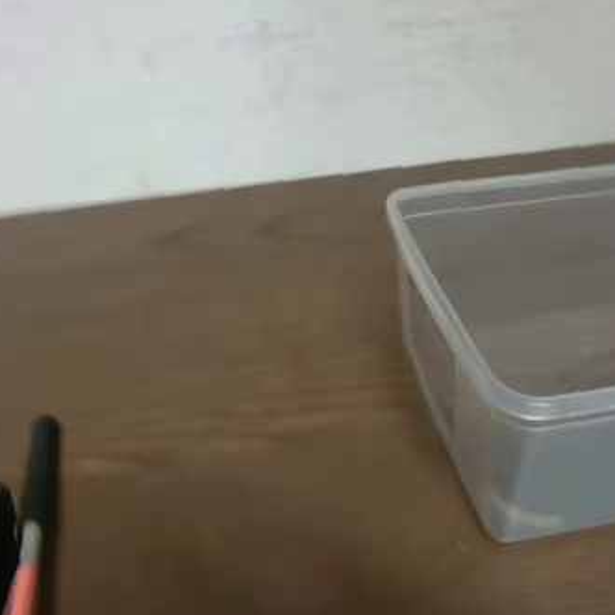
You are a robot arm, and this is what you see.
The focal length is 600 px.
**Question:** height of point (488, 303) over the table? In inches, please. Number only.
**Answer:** 0.8

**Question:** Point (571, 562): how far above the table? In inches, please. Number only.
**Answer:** 0.0

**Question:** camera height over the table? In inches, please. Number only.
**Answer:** 9.8

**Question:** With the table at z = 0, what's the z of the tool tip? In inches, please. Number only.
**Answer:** 6.6

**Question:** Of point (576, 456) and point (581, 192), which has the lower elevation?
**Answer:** point (576, 456)

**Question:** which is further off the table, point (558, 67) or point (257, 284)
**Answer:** point (558, 67)

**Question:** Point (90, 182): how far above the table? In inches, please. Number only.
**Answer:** 1.2

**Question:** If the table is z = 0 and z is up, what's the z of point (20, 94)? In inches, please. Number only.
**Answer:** 4.5

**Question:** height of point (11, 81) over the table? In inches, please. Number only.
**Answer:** 4.9

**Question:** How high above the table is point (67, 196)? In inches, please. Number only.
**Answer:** 0.7

